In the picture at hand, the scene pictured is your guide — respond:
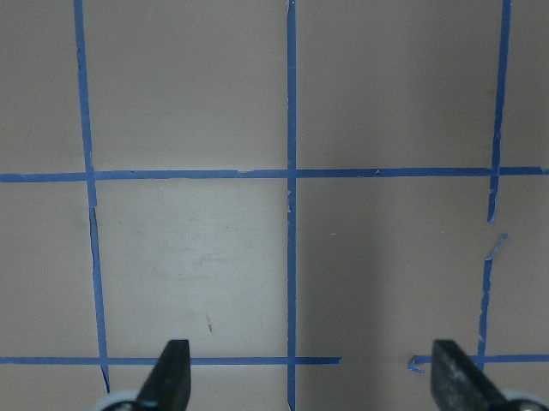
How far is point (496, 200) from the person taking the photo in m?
0.48

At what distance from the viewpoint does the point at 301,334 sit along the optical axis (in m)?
0.51

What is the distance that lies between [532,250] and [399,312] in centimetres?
17.9

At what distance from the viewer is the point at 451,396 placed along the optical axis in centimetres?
12.8

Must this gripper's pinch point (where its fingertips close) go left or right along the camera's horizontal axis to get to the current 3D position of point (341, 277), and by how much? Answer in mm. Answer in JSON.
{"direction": "right", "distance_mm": 67}

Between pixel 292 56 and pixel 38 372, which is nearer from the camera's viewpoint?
pixel 292 56

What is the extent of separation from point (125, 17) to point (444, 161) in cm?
40.6

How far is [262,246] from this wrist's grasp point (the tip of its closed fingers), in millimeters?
329

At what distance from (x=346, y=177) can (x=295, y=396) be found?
293 mm

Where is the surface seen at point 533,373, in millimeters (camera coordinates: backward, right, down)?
(-511, 331, 219)

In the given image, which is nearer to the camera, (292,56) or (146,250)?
(292,56)

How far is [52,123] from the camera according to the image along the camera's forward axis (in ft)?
1.53

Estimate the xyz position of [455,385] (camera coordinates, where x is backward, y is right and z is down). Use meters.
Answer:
(-0.125, 0.056, 0.057)

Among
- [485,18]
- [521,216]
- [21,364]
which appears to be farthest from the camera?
[21,364]

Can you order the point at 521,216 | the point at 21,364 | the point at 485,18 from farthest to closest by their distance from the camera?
the point at 21,364 > the point at 521,216 > the point at 485,18

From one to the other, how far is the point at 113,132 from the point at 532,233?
0.52 metres

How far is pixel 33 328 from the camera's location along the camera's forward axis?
50.6 centimetres

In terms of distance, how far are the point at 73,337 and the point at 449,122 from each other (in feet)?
1.76

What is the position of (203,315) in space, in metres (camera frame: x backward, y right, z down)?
(-0.502, -0.094, 0.140)

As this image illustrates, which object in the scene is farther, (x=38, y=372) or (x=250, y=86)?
(x=38, y=372)

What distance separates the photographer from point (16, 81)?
461 mm

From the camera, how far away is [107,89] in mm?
462

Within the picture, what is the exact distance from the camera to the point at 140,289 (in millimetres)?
497

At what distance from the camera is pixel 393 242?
0.49m

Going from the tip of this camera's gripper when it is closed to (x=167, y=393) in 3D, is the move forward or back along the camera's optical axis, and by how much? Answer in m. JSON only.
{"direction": "back", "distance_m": 0.043}

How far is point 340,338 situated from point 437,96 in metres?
0.32

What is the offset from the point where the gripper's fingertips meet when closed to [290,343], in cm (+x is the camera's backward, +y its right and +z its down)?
(-34.6, 0.3, 11.9)
